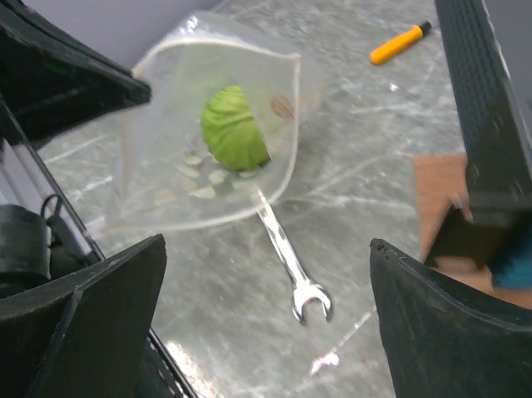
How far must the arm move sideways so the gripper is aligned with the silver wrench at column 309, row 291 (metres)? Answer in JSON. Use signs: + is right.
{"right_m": 0.037}
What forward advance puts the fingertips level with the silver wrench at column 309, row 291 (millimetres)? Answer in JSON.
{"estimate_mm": 99}
